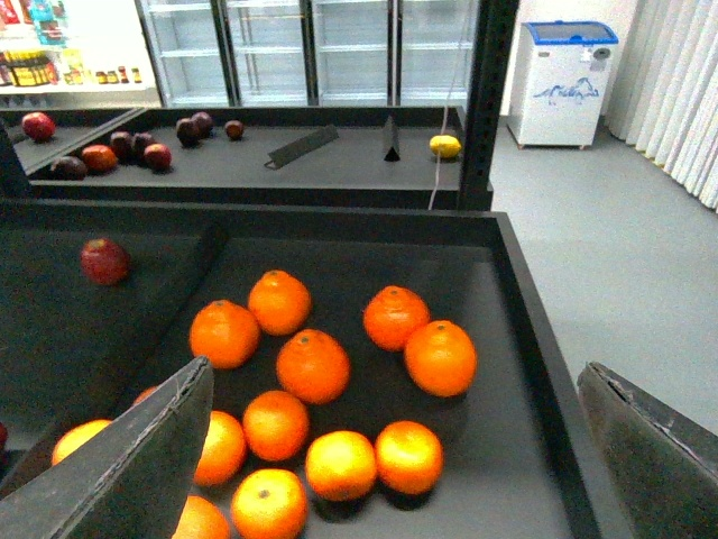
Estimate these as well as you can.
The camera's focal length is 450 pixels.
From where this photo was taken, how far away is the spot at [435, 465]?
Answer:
Its depth is about 46.4 centimeters.
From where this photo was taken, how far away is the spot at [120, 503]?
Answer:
Its depth is about 6.8 centimeters.
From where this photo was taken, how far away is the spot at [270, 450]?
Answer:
Its depth is about 48.7 centimeters.
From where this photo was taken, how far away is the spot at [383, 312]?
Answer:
Its depth is about 63.5 centimeters.
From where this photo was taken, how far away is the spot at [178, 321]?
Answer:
Its depth is about 75.0 centimeters.
